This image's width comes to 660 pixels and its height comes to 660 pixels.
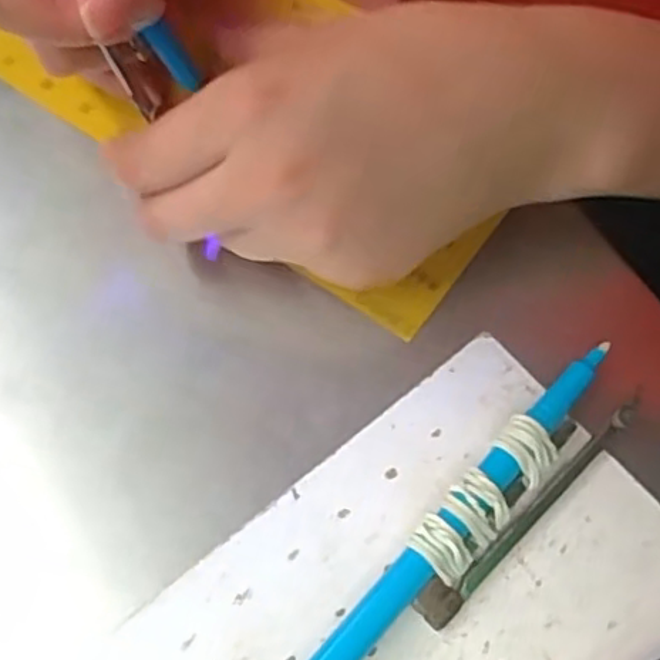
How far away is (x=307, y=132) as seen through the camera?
0.206 meters

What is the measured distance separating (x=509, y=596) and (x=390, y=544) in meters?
0.035

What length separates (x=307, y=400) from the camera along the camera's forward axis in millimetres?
244

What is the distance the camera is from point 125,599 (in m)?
0.219

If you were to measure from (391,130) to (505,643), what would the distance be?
0.139 meters

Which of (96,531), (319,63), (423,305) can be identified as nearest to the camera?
(319,63)

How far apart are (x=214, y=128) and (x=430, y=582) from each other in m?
0.131

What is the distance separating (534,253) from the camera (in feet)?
0.874

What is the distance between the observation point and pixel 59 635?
0.214 m

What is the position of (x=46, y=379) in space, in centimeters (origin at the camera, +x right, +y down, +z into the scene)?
(-8.6, 1.5, 24.4)

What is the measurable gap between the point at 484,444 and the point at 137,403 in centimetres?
10.4

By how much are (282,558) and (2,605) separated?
7.7 cm

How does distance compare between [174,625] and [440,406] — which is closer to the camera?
[174,625]

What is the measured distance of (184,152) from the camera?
21.9 cm

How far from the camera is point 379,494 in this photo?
0.230m

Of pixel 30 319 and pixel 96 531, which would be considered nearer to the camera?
pixel 96 531

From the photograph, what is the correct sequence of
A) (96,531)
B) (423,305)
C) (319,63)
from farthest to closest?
(423,305) > (96,531) > (319,63)

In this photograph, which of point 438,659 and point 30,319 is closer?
point 438,659

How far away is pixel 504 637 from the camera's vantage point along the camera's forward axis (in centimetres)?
21.4

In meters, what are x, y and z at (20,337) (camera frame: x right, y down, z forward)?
(-0.096, 0.003, 0.251)

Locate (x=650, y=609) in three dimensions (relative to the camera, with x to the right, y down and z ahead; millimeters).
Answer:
(86, 75, 215)

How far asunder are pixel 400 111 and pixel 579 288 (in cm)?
9.0

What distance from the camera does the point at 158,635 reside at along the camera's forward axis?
214mm
